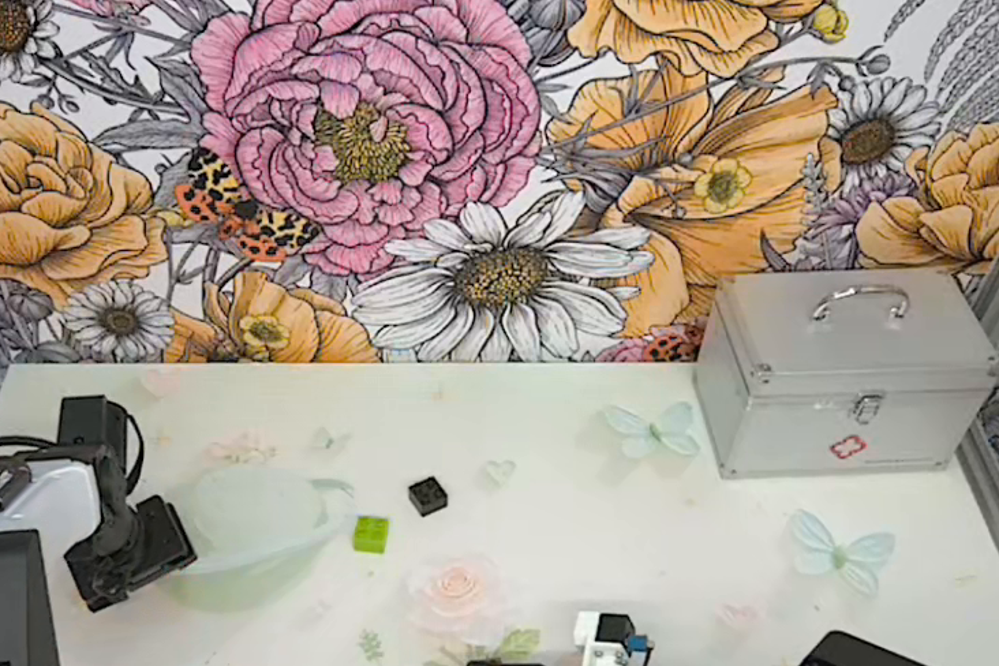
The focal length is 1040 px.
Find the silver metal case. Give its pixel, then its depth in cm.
(841, 373), 106.3 cm
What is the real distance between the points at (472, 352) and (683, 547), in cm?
36.0
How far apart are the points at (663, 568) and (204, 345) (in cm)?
60.1
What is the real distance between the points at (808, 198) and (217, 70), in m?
0.617
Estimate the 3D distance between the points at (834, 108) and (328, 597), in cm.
69.6
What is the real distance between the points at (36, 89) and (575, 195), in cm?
54.5
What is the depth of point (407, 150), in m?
1.050
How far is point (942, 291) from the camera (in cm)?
111.5
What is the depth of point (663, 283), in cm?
117.8
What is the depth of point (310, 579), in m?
1.059
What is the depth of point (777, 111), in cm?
101.5
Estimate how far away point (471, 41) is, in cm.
96.1
